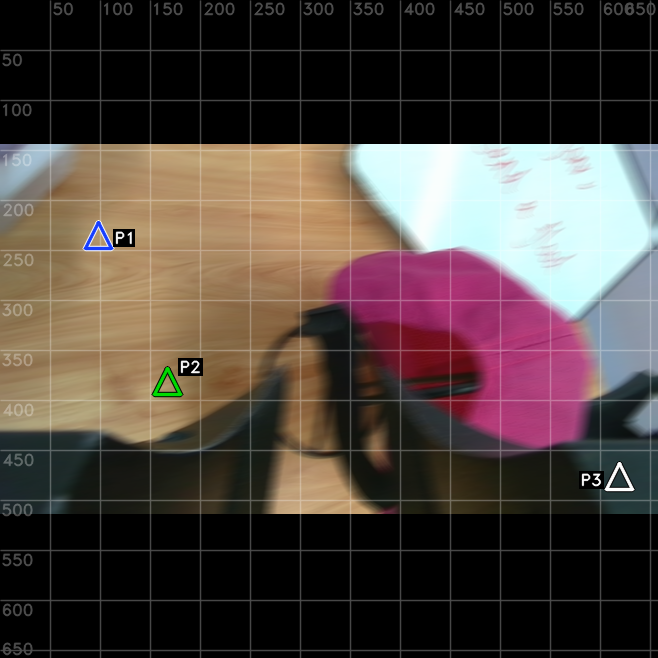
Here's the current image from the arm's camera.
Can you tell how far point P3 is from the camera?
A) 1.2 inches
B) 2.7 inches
A

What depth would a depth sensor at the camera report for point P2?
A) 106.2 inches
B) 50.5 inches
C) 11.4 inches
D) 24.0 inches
C

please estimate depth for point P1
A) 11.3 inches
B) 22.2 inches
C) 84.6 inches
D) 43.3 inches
A

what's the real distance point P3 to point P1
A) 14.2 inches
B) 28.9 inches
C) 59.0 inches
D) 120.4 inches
A

